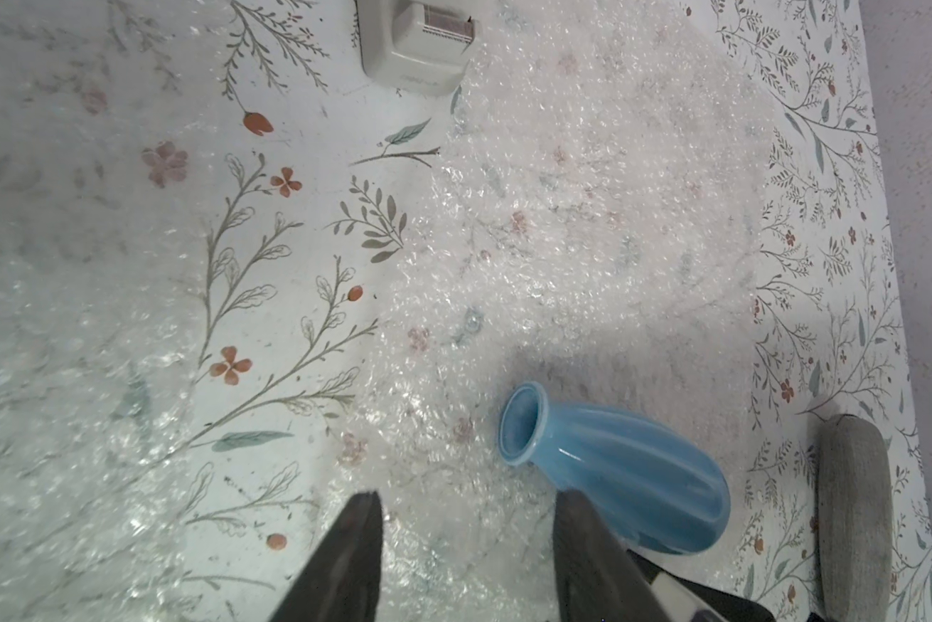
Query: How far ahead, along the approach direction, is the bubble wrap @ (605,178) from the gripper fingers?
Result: approx. 0.229 m
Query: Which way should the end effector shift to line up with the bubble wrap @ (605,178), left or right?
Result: right
